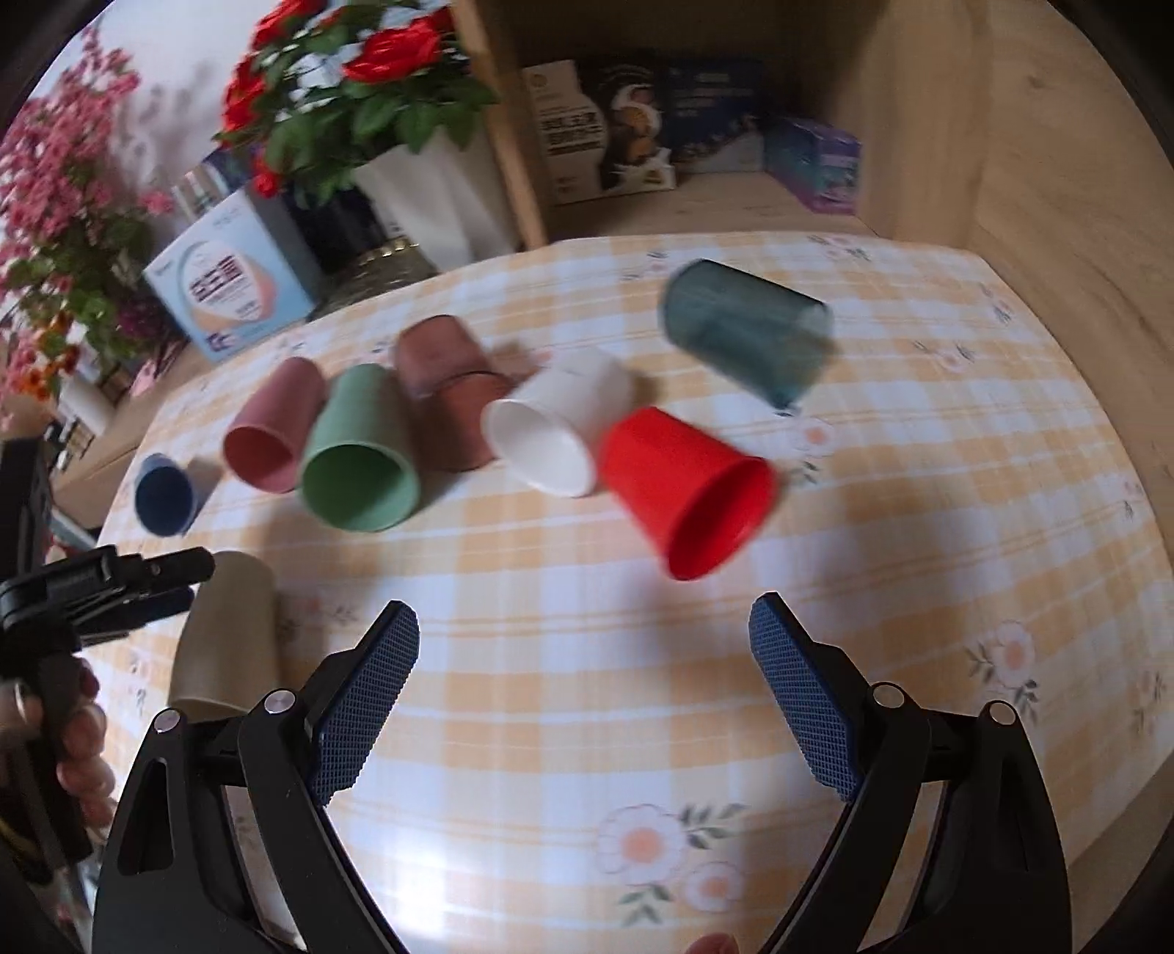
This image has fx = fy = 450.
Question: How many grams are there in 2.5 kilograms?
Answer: There are 2500 grams in 2.5 kilograms.

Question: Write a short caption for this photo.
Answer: Colourful cups tipped over on a yellow and white checked tablecloth.

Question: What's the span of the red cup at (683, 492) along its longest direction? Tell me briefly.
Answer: Approximately 83mm.

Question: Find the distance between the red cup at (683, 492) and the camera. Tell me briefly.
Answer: 172mm or so.

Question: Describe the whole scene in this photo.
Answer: Several cups in different colours lie on their sides on a table covered with a checked, flowered cloth. Behind them are red and pink flowers, some boxes and a wooden shelf. A hand with a black tool can be seen at the left edge.

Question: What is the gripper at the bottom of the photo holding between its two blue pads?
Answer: Nothing

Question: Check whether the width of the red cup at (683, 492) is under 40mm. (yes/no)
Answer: no

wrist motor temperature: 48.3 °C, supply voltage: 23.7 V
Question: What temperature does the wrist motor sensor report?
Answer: The wrist motor temperature is 48.3 °C.

